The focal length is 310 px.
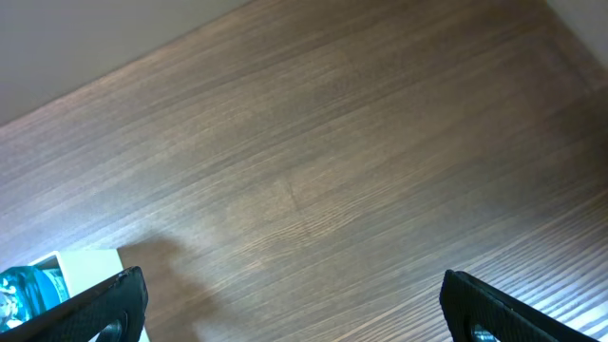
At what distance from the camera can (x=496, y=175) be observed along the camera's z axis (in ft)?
1.382

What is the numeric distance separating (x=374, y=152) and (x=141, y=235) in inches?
13.81

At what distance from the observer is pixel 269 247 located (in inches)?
16.45

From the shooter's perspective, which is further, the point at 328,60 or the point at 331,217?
the point at 328,60

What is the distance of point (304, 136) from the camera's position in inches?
17.77

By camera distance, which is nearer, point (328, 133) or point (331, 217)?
point (331, 217)

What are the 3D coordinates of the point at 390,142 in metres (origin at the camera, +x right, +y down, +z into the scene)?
(0.129, -0.040, 0.441)

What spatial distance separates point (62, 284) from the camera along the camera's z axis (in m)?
0.324

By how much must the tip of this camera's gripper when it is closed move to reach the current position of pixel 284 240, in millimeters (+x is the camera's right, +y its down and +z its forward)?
(-22, 61, 324)

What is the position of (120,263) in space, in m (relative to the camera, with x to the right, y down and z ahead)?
(-0.247, 0.128, 0.418)

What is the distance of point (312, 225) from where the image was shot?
1.381ft

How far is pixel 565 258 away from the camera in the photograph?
0.392 m

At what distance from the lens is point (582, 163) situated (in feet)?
1.369

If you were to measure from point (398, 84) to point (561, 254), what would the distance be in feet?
1.022

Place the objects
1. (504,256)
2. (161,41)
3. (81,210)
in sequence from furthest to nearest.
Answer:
(161,41) → (81,210) → (504,256)

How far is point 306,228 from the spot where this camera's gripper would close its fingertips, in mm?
329

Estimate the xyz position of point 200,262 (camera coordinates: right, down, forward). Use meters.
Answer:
(-0.136, 0.126, 0.419)

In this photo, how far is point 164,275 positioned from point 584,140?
2.000ft

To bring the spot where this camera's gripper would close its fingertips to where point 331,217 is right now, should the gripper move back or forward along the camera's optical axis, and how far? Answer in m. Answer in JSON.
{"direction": "forward", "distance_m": 0.327}

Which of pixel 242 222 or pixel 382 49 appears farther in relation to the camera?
pixel 382 49

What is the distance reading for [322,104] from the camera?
46.1 cm

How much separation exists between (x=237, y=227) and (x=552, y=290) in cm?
41.4

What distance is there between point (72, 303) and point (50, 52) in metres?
0.498

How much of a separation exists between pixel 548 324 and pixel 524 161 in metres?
0.448

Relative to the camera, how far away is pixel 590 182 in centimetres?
41.1

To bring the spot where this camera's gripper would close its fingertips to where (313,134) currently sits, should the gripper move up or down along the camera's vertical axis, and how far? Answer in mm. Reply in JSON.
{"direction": "up", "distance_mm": 87}

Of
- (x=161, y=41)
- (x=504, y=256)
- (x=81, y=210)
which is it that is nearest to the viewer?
(x=504, y=256)
